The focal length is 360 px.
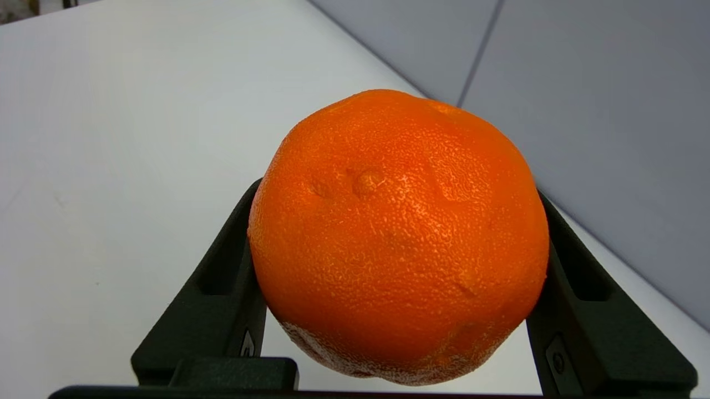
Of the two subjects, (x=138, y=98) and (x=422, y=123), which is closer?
(x=422, y=123)

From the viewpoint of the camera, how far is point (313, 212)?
0.237ft

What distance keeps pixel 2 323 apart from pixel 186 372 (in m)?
0.26

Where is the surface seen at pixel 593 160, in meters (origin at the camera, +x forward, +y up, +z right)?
(0.285, 0.032, 0.190)

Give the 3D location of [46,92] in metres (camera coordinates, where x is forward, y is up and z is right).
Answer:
(0.355, 0.108, -0.309)

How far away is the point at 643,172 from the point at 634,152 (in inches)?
0.64

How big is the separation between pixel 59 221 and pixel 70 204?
1.7 cm

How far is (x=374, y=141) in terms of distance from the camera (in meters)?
0.07

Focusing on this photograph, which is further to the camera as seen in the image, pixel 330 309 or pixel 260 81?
pixel 260 81

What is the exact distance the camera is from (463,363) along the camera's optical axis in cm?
7.6

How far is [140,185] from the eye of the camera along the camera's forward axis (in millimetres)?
301

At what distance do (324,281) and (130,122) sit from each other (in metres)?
0.36

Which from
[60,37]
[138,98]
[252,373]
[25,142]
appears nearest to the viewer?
[252,373]

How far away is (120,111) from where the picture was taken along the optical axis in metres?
0.35

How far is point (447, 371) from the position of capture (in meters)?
0.07

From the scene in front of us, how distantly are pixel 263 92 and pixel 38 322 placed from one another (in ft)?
0.89

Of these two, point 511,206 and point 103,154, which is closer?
point 511,206

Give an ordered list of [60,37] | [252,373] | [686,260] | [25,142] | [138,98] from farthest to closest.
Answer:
1. [60,37]
2. [138,98]
3. [25,142]
4. [686,260]
5. [252,373]

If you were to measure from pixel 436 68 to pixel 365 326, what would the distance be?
13.79 inches

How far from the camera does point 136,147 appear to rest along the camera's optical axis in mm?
324

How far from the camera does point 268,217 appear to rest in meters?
0.08

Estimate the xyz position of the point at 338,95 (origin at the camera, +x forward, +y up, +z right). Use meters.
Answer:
(0.393, 0.116, -0.020)

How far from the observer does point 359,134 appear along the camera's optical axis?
77mm
